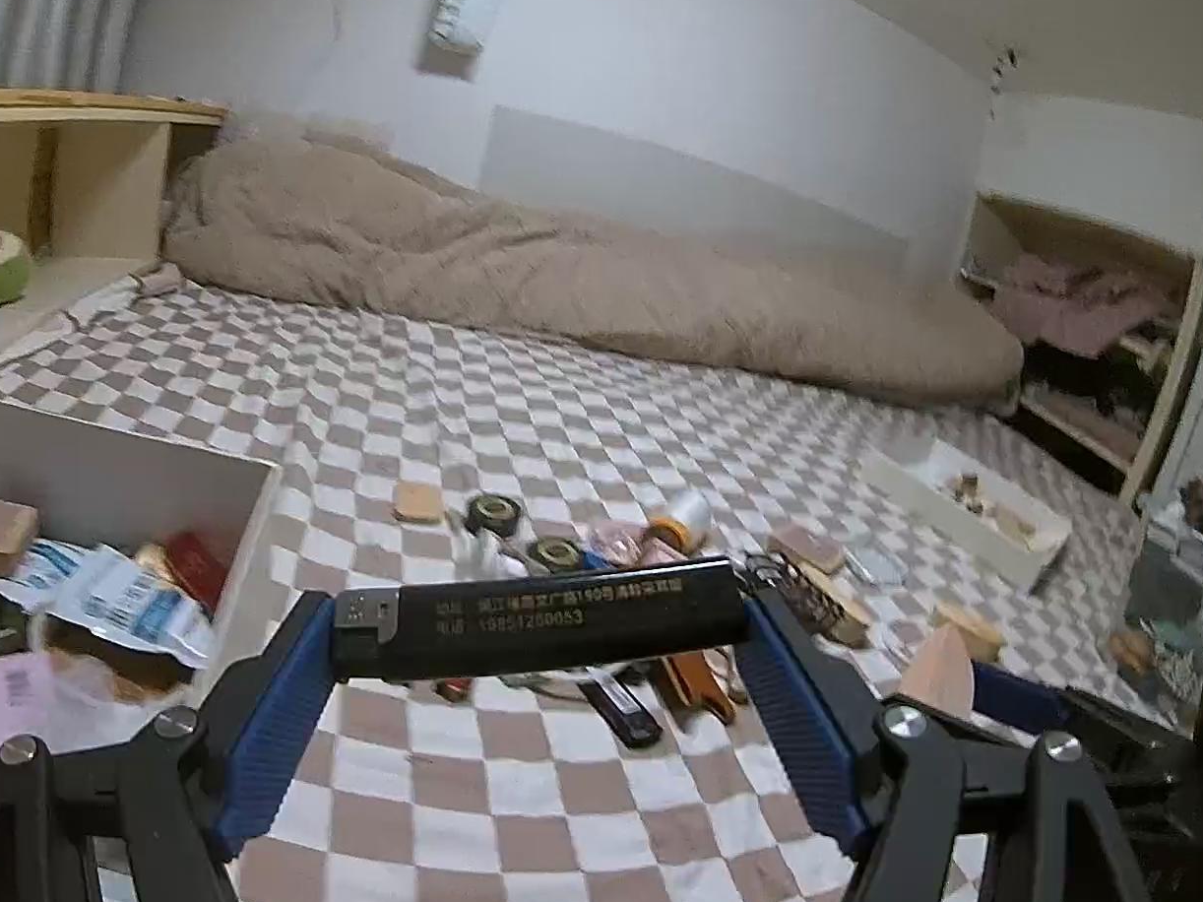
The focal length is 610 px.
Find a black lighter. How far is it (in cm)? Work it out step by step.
Location: (536, 619)
Edges: (533, 577), (542, 671)
Apparent span = sqrt((542 - 533)^2 + (671 - 577)^2) = 94 px
Physical span: about 1.8 cm
Depth = focal length * physical span / apparent span = 610 * 1.8 / 94 = 11.7 cm
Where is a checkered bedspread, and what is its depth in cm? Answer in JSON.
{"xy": [540, 849], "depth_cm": 24.7}
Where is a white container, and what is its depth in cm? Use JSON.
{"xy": [97, 455], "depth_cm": 27.8}
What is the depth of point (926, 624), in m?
0.48
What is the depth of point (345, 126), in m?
1.05
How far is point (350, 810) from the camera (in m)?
0.24
